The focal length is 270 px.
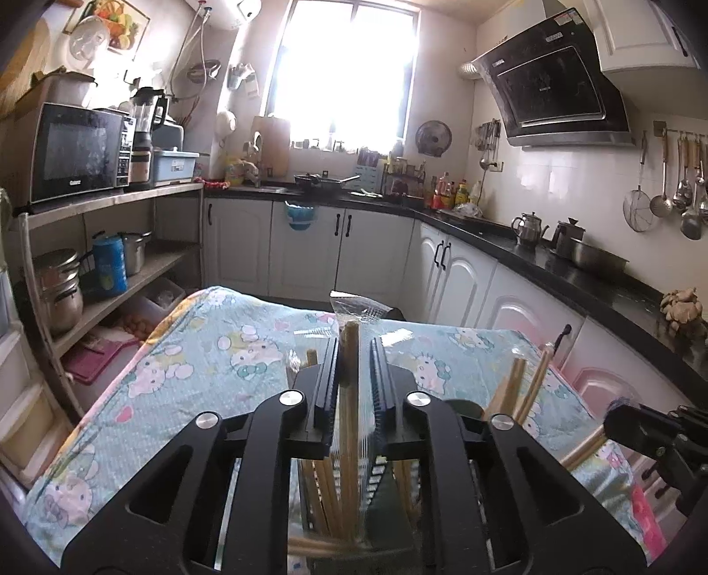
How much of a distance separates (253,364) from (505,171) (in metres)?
1.80

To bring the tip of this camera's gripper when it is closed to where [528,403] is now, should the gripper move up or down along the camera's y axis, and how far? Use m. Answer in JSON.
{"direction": "down", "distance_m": 0.064}

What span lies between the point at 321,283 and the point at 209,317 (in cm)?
120.4

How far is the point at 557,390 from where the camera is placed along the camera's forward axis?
38.9 centimetres

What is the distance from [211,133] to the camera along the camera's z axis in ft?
4.76

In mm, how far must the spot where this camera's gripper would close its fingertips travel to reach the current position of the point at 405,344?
395

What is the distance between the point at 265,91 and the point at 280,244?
129.9 centimetres

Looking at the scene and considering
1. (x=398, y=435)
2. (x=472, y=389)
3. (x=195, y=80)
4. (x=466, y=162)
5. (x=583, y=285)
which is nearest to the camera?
(x=398, y=435)

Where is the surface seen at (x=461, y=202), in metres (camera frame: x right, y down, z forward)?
(0.764, -0.564, 1.774)

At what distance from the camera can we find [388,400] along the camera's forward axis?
0.07 metres

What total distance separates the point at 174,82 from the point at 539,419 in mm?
2206

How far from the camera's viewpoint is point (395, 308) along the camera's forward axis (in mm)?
1734

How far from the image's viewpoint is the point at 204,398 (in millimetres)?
298

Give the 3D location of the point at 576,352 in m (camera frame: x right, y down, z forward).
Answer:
(0.497, 0.157, 0.441)

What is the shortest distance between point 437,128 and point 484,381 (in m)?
2.03

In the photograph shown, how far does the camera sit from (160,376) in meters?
0.30

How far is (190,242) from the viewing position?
141.9cm

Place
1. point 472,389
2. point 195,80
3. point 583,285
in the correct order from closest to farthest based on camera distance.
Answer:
point 472,389
point 583,285
point 195,80

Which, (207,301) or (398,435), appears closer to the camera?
(398,435)

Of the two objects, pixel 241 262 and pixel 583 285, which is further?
pixel 241 262

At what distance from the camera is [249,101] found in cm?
163.3

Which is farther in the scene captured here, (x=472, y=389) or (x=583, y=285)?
(x=583, y=285)

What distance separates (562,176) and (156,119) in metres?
1.90

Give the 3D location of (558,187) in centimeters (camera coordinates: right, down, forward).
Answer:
(104.2, -48.1, 103.8)

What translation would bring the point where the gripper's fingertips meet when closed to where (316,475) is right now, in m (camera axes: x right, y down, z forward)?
(-0.022, 0.082, 0.004)

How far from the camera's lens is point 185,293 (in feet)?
3.87

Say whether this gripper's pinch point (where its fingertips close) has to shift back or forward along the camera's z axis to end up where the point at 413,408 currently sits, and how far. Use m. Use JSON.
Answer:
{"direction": "back", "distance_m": 0.059}
